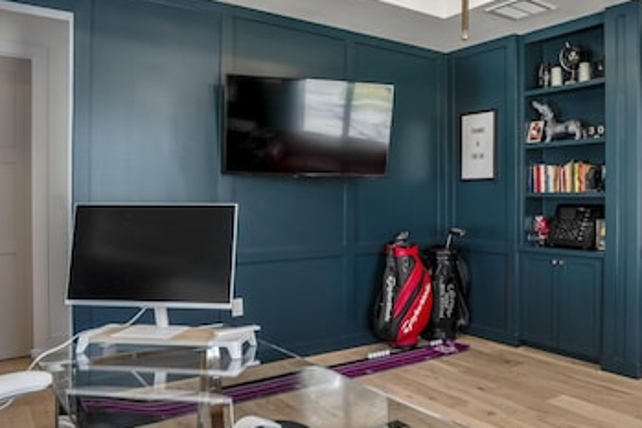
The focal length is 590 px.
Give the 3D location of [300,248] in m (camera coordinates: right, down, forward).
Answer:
(-0.13, 0.26, 4.46)

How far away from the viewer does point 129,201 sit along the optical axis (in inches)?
152

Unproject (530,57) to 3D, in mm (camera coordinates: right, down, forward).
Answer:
(1704, -1270, 4560)

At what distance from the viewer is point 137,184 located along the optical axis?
388 cm

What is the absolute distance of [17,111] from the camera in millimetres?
4607

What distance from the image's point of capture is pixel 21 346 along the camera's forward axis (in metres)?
4.66

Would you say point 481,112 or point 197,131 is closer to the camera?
point 197,131

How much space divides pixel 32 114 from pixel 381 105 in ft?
8.38

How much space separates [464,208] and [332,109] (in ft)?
5.28

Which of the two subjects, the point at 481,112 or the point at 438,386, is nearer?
the point at 438,386

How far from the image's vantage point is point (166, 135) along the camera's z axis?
396 cm

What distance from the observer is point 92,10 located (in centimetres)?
372

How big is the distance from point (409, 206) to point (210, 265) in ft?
8.05

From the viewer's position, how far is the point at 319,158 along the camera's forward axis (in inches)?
167

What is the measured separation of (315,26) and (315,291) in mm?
2011

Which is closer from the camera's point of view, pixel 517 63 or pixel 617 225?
pixel 617 225

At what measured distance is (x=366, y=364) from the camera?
4.19m

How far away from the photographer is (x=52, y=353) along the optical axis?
2726 mm

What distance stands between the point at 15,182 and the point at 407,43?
3.22 meters

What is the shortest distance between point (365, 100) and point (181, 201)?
1.48 metres

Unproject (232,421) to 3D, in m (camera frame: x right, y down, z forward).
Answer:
(-0.28, 0.69, 2.01)

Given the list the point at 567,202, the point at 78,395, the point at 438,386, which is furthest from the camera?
the point at 567,202

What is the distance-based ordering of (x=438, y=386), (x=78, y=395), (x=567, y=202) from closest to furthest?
(x=78, y=395) < (x=438, y=386) < (x=567, y=202)
